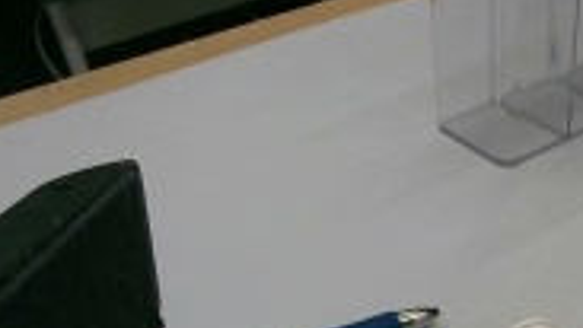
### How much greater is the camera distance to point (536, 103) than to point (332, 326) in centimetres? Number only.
6.5

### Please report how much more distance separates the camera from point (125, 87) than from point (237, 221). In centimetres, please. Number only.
20.6

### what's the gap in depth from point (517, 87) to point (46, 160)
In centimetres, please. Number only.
9.8

